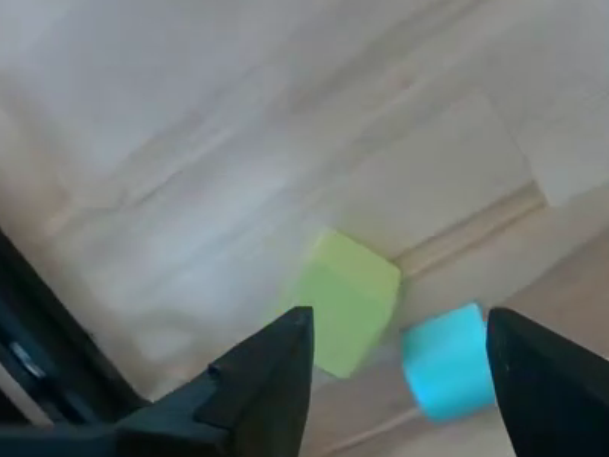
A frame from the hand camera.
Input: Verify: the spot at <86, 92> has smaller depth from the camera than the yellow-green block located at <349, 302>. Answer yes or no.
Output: No
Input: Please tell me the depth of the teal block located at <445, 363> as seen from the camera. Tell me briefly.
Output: Approximately 153mm.
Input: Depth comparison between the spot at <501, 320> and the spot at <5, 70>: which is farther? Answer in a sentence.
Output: I'd go with the spot at <5, 70>.
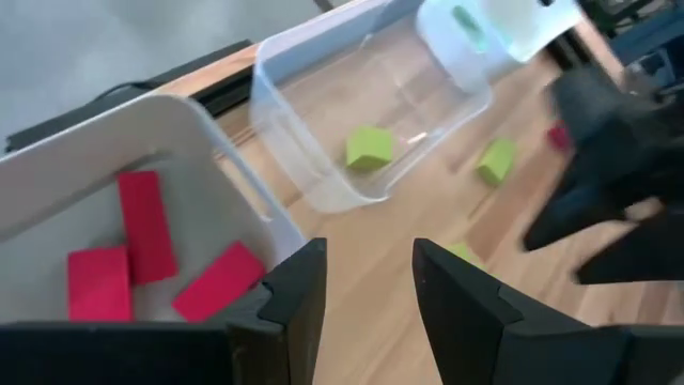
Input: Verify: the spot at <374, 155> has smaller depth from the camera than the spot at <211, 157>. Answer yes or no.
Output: No
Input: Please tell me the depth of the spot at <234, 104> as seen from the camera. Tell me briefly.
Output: Approximately 288mm.
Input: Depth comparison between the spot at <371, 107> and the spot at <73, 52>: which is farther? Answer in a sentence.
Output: I'd go with the spot at <73, 52>.
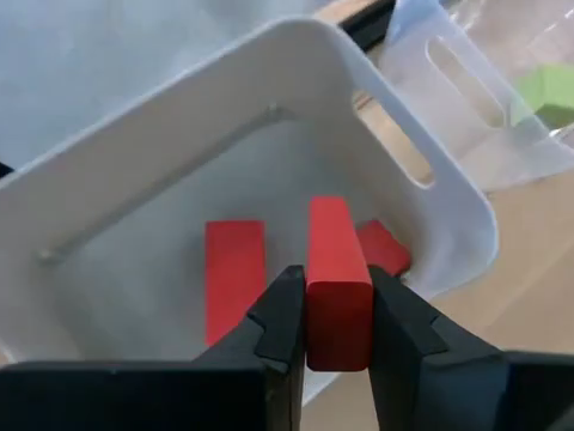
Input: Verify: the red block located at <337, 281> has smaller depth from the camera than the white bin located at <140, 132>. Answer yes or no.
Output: Yes
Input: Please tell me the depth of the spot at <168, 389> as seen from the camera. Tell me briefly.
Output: Approximately 35mm.
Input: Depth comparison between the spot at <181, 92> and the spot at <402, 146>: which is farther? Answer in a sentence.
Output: I'd go with the spot at <402, 146>.
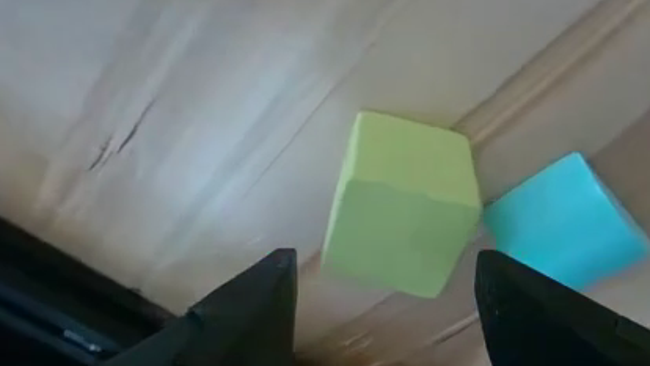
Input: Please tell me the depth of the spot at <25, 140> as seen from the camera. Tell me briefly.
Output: Approximately 144mm.
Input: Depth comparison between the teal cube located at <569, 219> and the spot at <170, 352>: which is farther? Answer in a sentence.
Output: I'd go with the teal cube located at <569, 219>.
